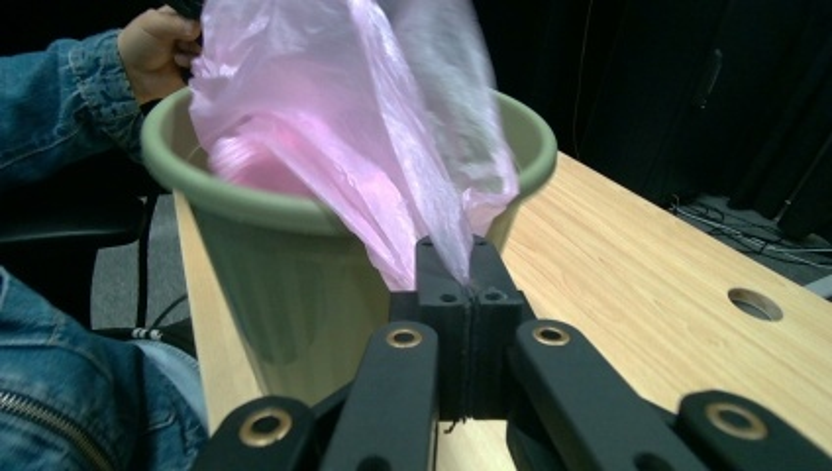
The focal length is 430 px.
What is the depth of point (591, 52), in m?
1.612
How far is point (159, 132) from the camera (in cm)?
19.8
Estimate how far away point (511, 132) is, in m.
0.277
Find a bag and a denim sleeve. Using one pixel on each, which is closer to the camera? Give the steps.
Bag: pixel (344, 112), depth ~ 14.6 cm
Denim sleeve: pixel (71, 112), depth ~ 40.5 cm
Compare the depths: 14.6 < 40.5
Answer: bag
